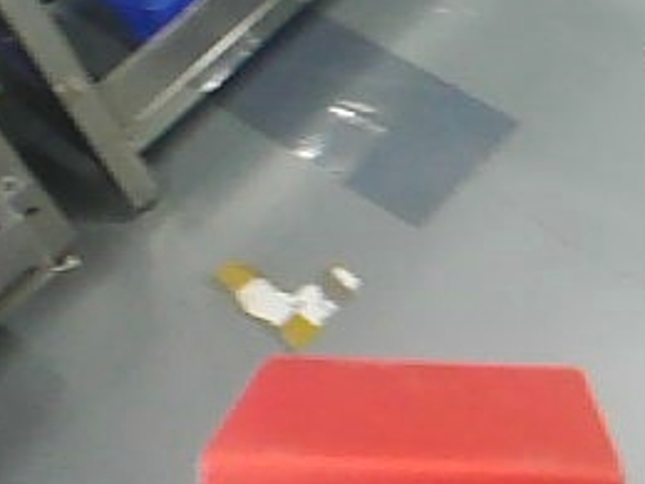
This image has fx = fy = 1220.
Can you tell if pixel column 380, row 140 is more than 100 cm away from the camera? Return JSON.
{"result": true}
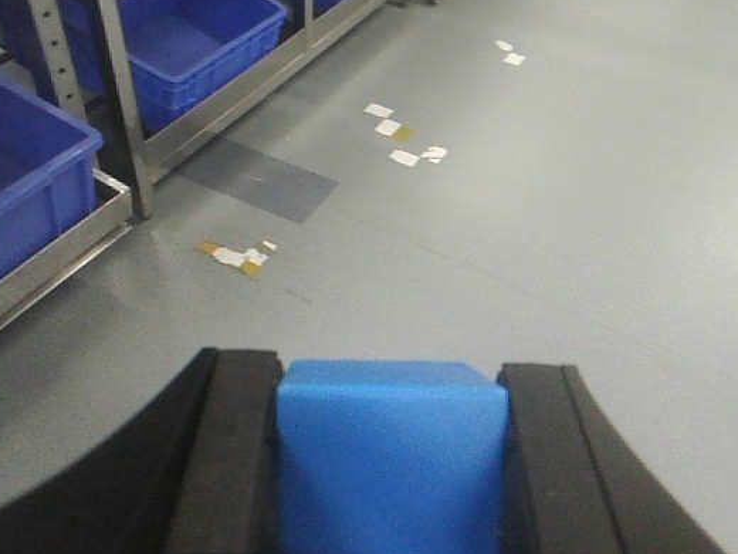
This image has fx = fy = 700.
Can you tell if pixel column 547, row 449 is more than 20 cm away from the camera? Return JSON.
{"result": false}
